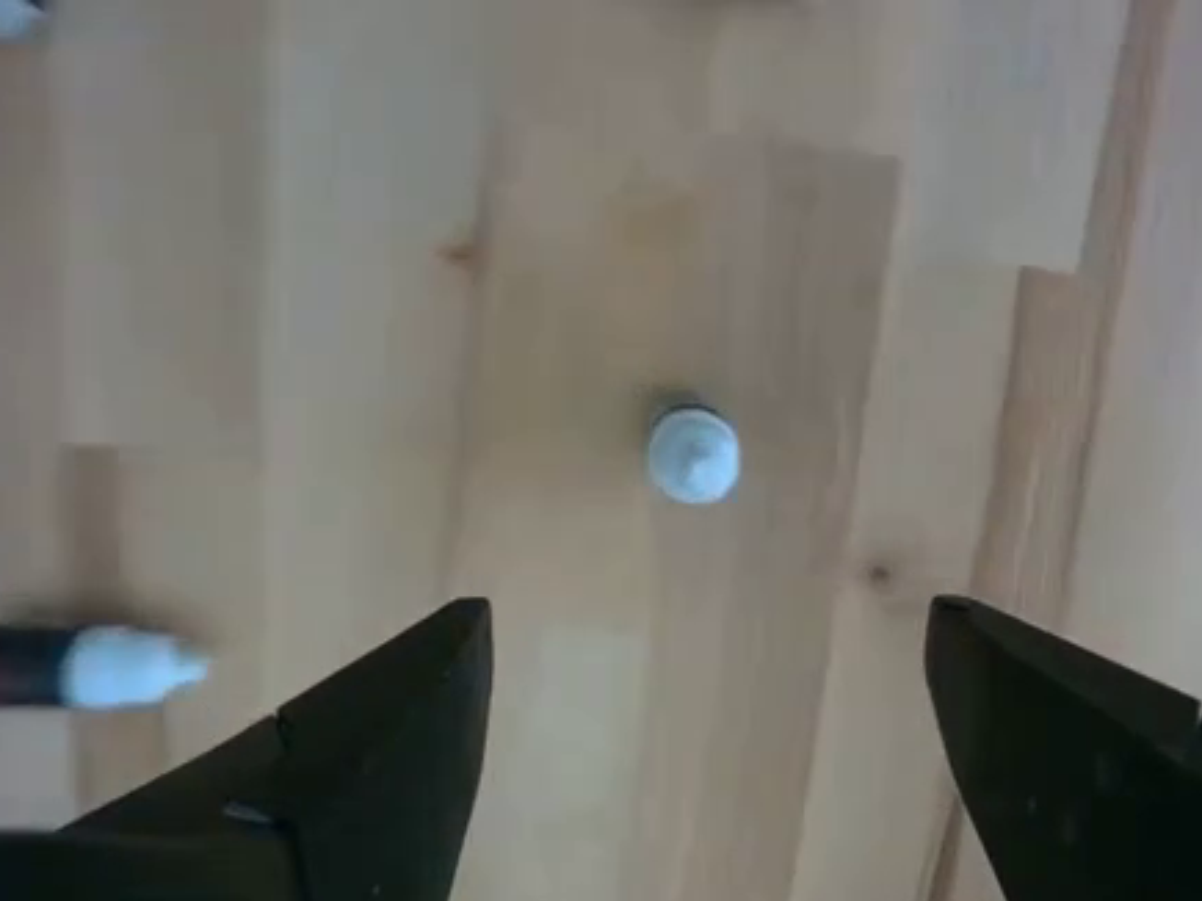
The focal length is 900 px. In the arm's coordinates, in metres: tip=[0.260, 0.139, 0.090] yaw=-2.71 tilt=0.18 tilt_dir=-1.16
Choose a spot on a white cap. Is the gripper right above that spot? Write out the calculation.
White cap: pixel (694, 446)
Where the gripper would land: (689, 492)
Gap right in the picture ≈ -0.001 m
Gap up in the picture ≈ 0.016 m
Picture right, in the arm's axes = (cos(yaw), sin(yaw)) = (cos(-2.71), sin(-2.71)) = (-0.908, -0.418)
Picture up, in the arm's axes = (-sin(yaw), cos(yaw)) = (0.418, -0.908)
Move = gap right × picture right + gap up × picture up = -0.001 × (-0.908, -0.418) + 0.016 × (0.418, -0.908) = (0.008, -0.014) m
Goal = tip + move = (0.260, 0.139) + (0.008, -0.014) = (0.268, 0.125) m
Length of the move = √(0.008² + (-0.014)²) = 0.016 m
Lined up (within 0.02 m)? 0.016 < 0.02, so yes
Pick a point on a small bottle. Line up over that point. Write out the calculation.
Small bottle: pixel (100, 667)
Where the gripper would land: (689, 492)
Gap right in the picture ≈ -0.127 m
Gap up in the picture ≈ -0.035 m
Picture right, in the arm's axes = (cos(yaw), sin(yaw)) = (cos(-2.71), sin(-2.71)) = (-0.908, -0.418)
Picture up, in the arm's axes = (-sin(yaw), cos(yaw)) = (0.418, -0.908)
Move = gap right × picture right + gap up × picture up = -0.127 × (-0.908, -0.418) + (-0.035) × (0.418, -0.908) = (0.101, 0.085) m
Goal = tip + move = (0.260, 0.139) + (0.101, 0.085) = (0.361, 0.224) m
Length of the move = √(0.101² + 0.085²) = 0.132 m
Lined up before the move (within 0.02 m)? 0.132 ≥ 0.02, so no
